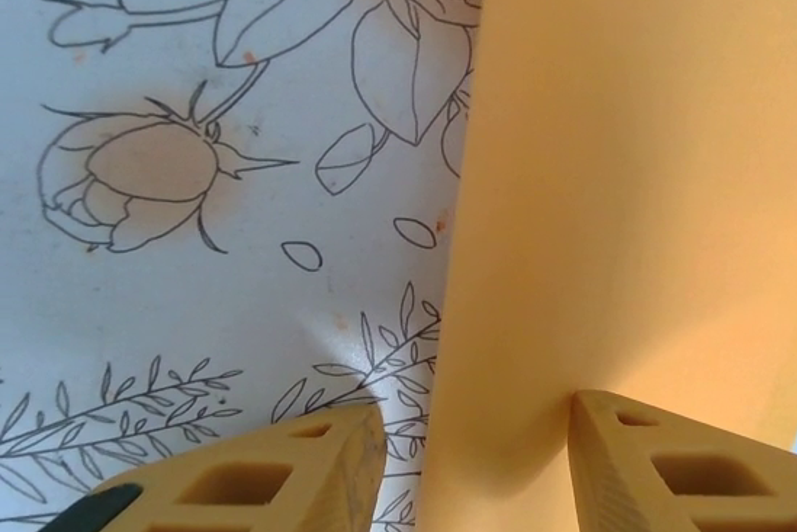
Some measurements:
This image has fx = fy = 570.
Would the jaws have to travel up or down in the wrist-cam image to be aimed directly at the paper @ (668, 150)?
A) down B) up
B) up
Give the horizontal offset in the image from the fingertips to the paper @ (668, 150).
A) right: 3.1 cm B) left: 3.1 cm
A) right: 3.1 cm
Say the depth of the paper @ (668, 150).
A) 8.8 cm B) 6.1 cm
A) 8.8 cm
